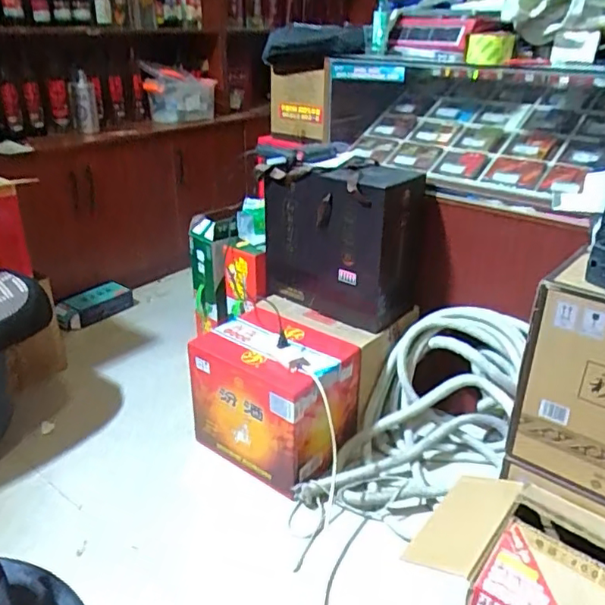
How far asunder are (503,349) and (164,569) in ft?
2.80

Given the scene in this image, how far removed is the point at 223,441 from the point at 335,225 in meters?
0.57

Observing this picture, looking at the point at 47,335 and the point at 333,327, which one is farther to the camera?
the point at 47,335

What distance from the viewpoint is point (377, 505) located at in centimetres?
119.6

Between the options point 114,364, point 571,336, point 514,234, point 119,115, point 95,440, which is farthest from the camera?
point 119,115

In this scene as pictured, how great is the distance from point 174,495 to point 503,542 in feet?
2.38

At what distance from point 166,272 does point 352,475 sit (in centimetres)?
126.6

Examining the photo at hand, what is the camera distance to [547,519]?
0.78 meters

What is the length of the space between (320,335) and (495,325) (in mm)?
399

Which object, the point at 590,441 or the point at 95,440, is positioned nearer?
the point at 590,441

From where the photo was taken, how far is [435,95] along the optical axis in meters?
1.47

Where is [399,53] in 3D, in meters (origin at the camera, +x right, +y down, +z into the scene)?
(0.220, -0.563, 1.267)

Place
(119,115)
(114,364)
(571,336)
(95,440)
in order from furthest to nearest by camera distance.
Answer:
(119,115) → (114,364) → (95,440) → (571,336)

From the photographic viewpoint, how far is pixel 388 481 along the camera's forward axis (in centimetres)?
126.8

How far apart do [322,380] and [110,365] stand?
2.489 ft

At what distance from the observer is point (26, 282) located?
50.07 inches

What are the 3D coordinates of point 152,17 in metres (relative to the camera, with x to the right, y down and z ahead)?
(-0.510, -0.973, 1.911)

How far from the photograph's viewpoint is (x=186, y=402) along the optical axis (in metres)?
1.49

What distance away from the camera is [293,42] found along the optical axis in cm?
143.0

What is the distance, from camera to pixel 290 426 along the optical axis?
1156 millimetres

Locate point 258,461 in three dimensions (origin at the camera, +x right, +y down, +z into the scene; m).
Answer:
(-0.097, 0.355, 1.252)

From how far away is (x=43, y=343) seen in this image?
59.91 inches
